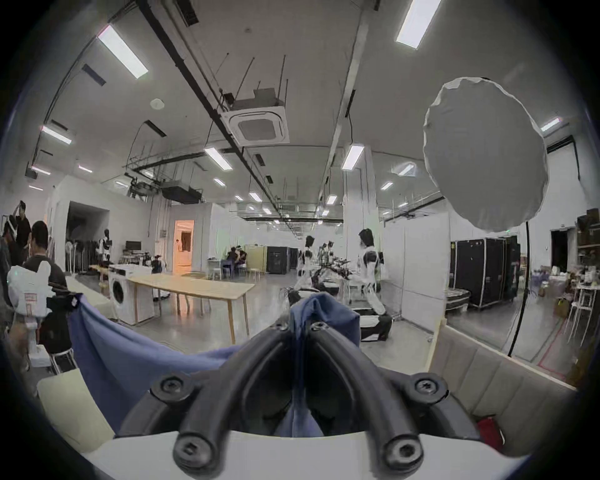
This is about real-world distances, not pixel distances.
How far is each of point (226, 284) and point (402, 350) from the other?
7.893 feet

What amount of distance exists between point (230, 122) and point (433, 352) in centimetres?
361.3

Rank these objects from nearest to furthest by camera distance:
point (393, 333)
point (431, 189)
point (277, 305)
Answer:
point (393, 333) < point (277, 305) < point (431, 189)

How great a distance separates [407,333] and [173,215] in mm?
8822

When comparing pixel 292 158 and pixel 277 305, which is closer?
pixel 277 305

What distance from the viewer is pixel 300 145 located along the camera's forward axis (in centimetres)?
587.4

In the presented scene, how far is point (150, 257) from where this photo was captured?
155.71 inches

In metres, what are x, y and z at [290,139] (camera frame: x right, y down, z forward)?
(-0.328, -3.507, 5.546)

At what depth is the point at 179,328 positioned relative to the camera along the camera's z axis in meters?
2.003

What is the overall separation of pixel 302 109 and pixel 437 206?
7.167m

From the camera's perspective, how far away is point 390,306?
3.020 meters

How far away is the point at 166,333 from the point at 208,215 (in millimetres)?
5513

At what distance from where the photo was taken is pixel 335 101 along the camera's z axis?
3.666m

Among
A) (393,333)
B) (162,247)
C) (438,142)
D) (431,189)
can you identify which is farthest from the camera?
(431,189)

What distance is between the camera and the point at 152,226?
5730 millimetres

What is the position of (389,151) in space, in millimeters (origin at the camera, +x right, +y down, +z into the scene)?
(3334, -3335, 5542)

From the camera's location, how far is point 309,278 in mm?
3747

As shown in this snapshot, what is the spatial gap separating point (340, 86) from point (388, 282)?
4628 mm

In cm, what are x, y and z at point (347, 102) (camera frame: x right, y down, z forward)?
(93.3, -275.7, 275.2)

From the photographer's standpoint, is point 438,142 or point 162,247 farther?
point 162,247

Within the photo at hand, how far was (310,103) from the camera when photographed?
384.6 cm

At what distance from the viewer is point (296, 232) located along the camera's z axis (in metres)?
8.577

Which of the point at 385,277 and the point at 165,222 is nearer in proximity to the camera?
the point at 385,277
